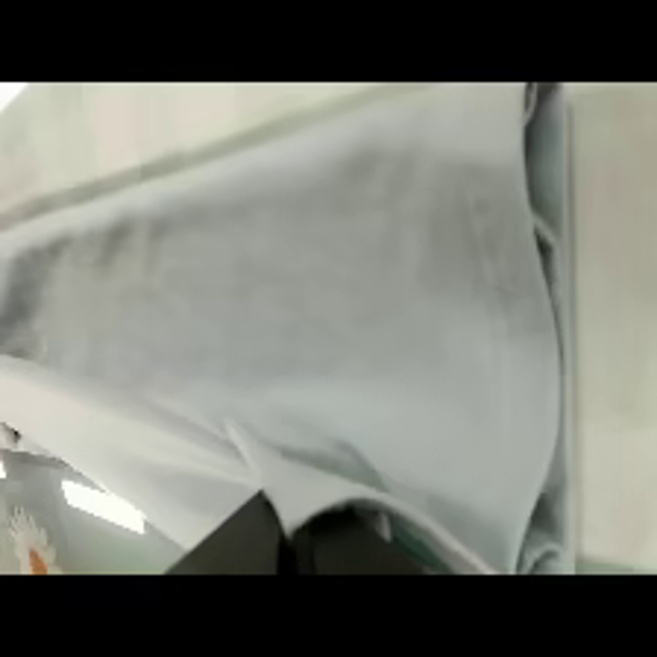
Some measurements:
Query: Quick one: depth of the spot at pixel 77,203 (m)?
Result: Around 0.388 m.
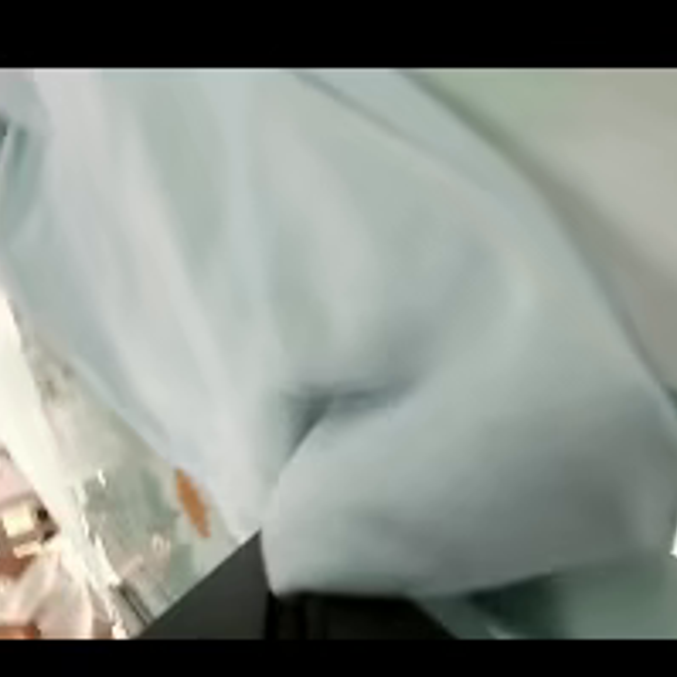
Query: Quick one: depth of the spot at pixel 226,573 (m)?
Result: Around 0.155 m.
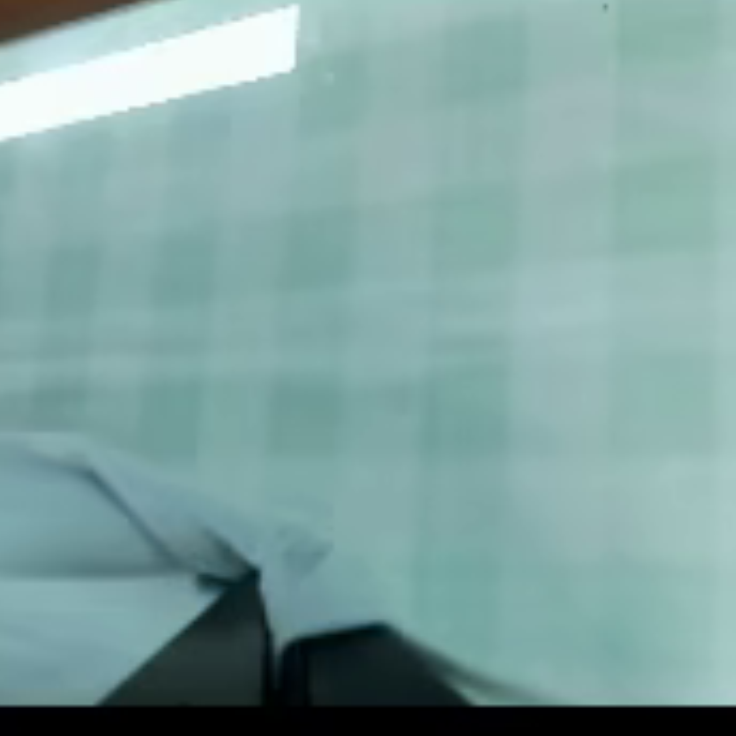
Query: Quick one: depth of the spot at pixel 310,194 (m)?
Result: Around 0.488 m.
